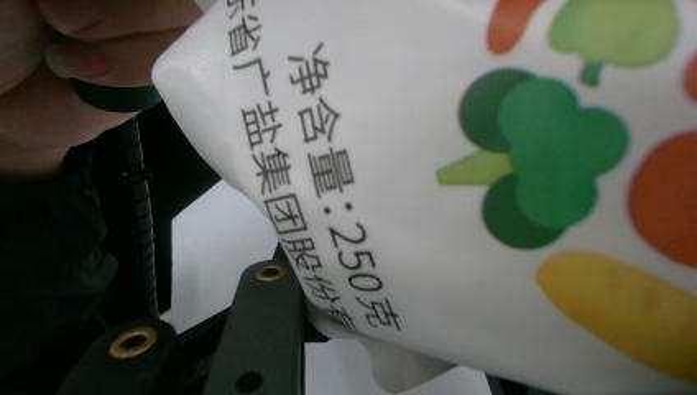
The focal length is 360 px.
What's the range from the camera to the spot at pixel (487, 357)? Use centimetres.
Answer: 6.1 cm.
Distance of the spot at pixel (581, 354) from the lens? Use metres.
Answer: 0.053 m.
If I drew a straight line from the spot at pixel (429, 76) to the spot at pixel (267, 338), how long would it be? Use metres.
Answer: 0.053 m.
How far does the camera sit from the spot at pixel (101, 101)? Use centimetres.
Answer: 12.8 cm.
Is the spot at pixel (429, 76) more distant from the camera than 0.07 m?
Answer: Nope.
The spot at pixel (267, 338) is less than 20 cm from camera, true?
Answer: Yep.
